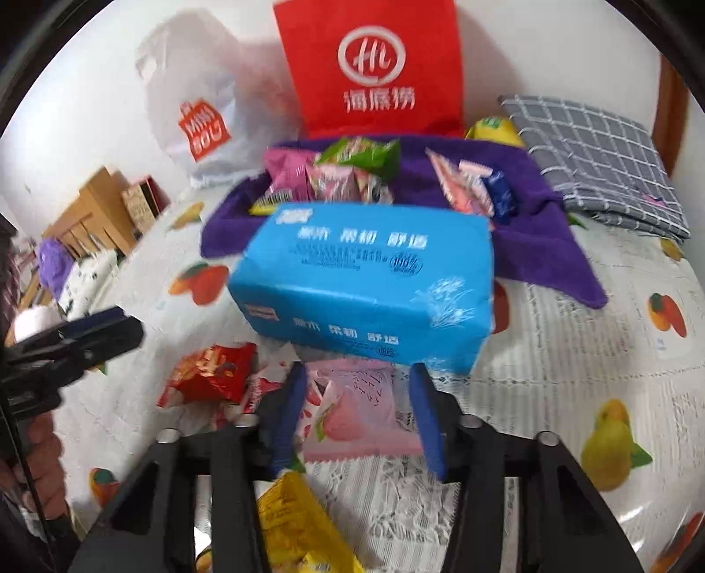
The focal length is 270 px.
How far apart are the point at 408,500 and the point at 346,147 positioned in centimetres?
29.6

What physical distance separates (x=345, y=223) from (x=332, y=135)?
267mm

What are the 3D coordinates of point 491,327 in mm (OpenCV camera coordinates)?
(63, 13, 116)

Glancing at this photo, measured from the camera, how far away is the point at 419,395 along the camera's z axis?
9.7 cm

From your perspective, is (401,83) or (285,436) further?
(401,83)

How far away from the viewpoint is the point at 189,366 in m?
0.155

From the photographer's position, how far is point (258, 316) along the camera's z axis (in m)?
0.173

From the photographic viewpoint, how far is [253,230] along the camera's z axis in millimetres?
237

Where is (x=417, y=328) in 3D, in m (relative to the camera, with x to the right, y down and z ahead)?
(0.029, 0.014, 0.131)

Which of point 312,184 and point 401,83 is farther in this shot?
point 401,83

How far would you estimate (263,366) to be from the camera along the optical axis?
18.0cm

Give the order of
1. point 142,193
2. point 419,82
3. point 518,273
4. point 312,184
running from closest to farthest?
point 518,273 → point 312,184 → point 419,82 → point 142,193

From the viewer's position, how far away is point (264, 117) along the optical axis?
1.043ft

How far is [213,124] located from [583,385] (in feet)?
1.722

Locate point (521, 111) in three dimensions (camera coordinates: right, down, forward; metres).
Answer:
(0.240, -0.276, 0.272)

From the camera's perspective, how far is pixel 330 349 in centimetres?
17.6

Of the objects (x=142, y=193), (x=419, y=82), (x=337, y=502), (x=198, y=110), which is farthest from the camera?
(x=142, y=193)

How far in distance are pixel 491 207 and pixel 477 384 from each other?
170 millimetres

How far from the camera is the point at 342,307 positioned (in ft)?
0.452

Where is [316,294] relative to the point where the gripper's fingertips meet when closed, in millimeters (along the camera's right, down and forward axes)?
(-22, -39, 10)

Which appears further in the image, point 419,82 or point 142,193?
point 142,193

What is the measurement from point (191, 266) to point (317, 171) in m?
0.178

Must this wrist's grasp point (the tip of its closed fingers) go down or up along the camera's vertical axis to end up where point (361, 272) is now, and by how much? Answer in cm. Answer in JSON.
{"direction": "up", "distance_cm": 5.1}

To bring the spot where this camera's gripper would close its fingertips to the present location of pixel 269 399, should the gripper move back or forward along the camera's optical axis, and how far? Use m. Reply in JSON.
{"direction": "back", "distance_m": 0.039}

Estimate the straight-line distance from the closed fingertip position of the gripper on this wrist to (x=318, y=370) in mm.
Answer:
36

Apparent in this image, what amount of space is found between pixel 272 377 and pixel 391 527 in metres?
0.114

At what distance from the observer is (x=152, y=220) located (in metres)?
0.620
